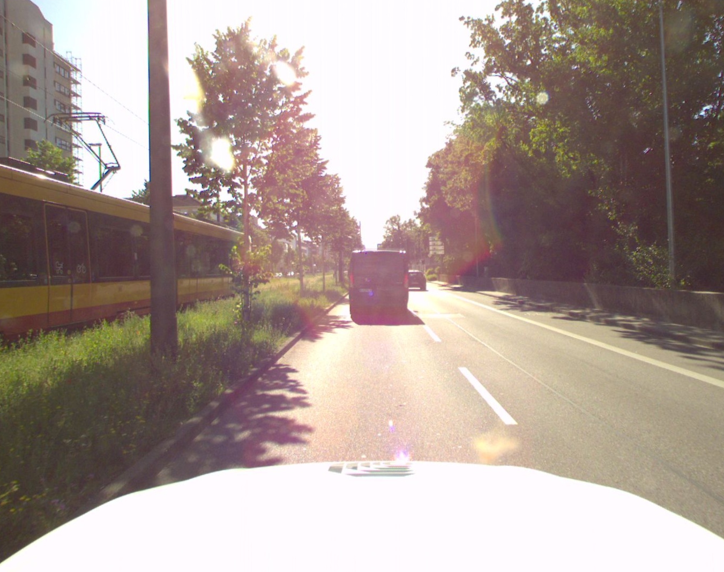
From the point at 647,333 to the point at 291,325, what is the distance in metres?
8.19

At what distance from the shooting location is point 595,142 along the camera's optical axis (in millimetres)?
16125

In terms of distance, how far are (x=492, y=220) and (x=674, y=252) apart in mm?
21480

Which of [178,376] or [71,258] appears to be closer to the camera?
[178,376]

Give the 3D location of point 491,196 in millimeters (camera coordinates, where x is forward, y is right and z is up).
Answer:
(29498, 7408, 5073)

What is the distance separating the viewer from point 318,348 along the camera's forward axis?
10.2 metres

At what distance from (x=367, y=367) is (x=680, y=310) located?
875cm

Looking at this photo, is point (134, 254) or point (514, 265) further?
point (514, 265)

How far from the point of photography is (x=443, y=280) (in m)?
56.3

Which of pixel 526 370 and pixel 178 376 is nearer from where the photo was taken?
pixel 178 376

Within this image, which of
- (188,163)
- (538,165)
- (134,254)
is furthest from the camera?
(538,165)

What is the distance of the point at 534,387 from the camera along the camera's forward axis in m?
6.67

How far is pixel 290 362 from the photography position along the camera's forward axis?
8.62 metres

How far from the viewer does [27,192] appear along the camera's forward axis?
31.2ft

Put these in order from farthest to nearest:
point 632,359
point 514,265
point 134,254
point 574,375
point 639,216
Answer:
point 514,265 > point 639,216 > point 134,254 > point 632,359 > point 574,375

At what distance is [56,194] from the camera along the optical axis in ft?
34.0

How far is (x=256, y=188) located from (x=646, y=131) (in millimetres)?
11495

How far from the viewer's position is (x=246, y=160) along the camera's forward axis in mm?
12135

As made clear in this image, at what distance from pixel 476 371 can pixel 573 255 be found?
660 inches

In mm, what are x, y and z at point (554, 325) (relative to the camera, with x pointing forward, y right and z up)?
(13925, 5156, -1008)

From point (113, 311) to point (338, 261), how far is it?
30.9 metres

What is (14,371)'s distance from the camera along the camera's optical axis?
667 centimetres

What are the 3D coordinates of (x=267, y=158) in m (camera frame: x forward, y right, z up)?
(12.80, -2.35, 3.15)
